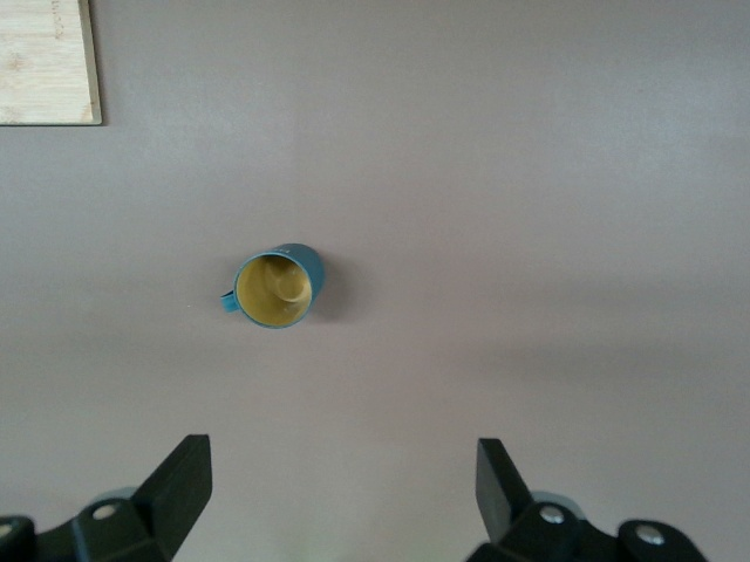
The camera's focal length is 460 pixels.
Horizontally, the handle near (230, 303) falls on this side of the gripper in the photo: left
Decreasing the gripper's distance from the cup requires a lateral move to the left.
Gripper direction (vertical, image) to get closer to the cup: up.
